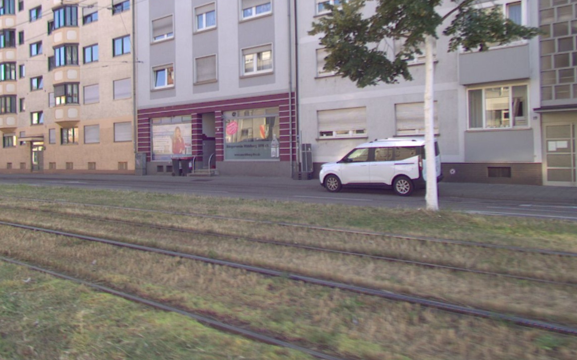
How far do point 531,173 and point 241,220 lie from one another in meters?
12.4

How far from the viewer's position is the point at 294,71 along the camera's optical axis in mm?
23556

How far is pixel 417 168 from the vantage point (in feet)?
54.7

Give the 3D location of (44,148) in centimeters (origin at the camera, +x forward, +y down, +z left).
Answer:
(3738, -234, 1911)

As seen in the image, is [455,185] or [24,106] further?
[24,106]

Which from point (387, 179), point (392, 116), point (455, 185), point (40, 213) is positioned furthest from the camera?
point (392, 116)

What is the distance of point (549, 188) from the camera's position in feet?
55.6

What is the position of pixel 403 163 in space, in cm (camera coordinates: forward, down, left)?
(1692, -56, -370)

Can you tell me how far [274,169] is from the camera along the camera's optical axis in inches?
967

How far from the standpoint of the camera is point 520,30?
32.3ft

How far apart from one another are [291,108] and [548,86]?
1043cm

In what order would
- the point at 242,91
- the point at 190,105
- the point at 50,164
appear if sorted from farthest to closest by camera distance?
the point at 50,164 → the point at 190,105 → the point at 242,91

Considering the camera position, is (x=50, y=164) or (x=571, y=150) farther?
(x=50, y=164)

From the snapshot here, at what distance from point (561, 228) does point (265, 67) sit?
1826cm

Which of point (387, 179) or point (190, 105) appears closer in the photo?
point (387, 179)

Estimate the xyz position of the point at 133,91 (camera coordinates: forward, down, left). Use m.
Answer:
(30.61, -5.43, 9.82)

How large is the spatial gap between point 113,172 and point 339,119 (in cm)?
1716

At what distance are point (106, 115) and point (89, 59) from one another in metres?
5.63

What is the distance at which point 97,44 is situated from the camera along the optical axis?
32.8 meters

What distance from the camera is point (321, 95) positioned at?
22.8m

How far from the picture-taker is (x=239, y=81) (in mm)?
25526

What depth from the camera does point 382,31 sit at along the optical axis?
10.6 metres

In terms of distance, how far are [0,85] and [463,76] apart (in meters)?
37.6
